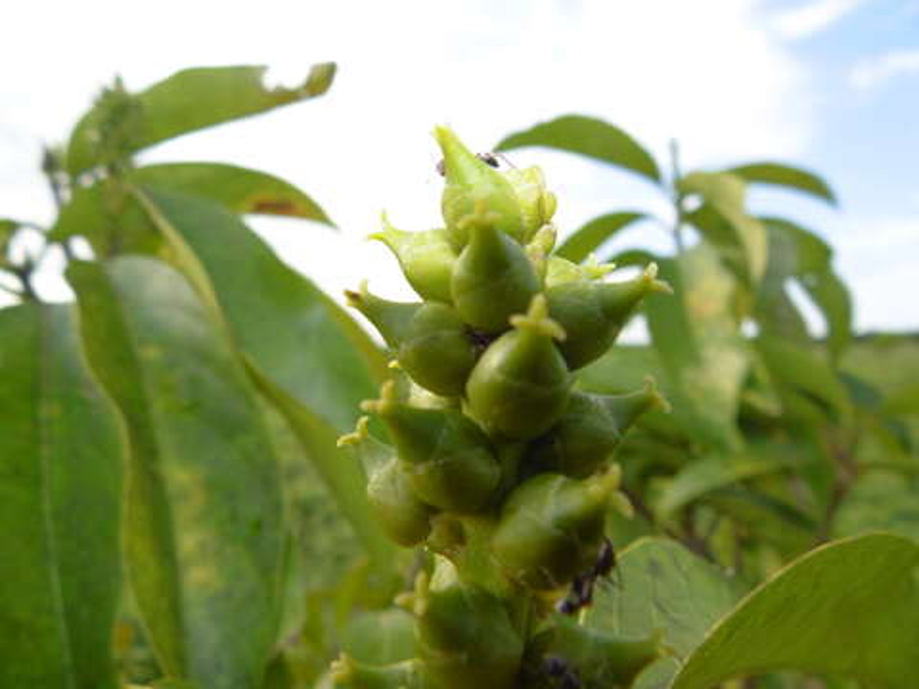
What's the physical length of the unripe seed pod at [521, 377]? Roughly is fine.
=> 1 cm
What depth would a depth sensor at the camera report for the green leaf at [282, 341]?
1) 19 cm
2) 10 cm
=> 1) 19 cm
